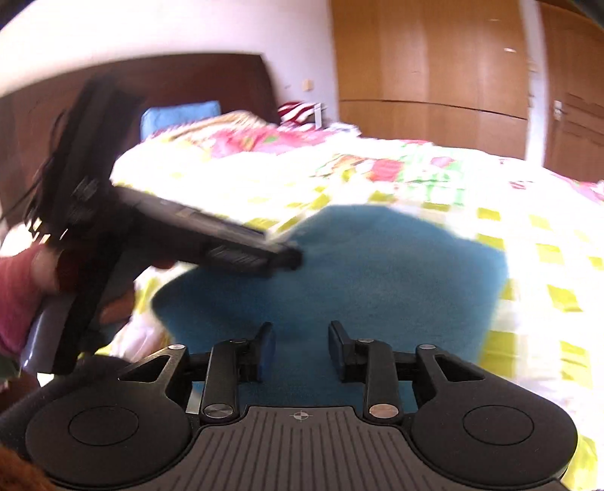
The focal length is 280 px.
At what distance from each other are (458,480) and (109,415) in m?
0.075

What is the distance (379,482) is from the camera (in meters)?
0.037

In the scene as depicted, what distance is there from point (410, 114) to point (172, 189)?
1.989 m

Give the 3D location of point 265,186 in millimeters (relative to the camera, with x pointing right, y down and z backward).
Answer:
(-91, -193, -695)

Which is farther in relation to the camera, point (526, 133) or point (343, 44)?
point (343, 44)

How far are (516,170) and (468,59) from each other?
147.7cm

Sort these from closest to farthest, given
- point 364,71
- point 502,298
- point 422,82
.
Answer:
1. point 502,298
2. point 422,82
3. point 364,71

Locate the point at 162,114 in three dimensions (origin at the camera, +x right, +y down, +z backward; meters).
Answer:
(-0.557, -0.591, -0.921)

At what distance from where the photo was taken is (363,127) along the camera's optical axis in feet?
7.257

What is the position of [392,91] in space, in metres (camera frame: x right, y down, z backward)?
(0.733, -1.384, -1.900)

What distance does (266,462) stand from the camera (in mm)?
43

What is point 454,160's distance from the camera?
71.3 centimetres

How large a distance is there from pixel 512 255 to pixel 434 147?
0.700 meters

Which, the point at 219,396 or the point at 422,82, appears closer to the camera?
the point at 219,396

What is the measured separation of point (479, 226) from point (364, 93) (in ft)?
7.017

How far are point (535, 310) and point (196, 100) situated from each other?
1.370 meters

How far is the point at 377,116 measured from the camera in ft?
6.869

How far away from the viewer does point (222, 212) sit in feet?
1.841

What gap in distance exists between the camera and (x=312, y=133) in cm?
131.9

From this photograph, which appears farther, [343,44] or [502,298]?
[343,44]

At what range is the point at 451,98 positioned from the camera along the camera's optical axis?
5.418 ft

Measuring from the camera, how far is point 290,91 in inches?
68.58

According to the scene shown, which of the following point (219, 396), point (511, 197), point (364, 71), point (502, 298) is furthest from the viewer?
point (364, 71)
